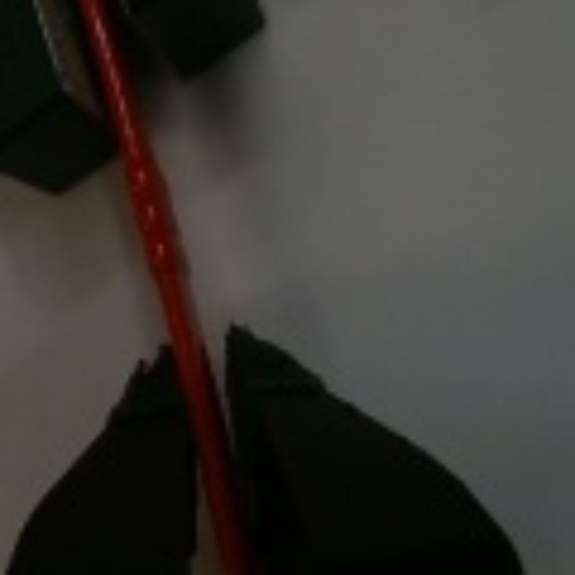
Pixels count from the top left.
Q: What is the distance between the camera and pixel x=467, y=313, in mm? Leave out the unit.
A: 145
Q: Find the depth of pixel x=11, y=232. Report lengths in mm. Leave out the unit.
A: 156
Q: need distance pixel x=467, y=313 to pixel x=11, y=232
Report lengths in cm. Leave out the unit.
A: 9.4
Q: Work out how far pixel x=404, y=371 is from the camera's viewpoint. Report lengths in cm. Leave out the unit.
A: 14.5
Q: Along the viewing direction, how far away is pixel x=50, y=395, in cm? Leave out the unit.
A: 15.4
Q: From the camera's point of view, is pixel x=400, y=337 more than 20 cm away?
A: no
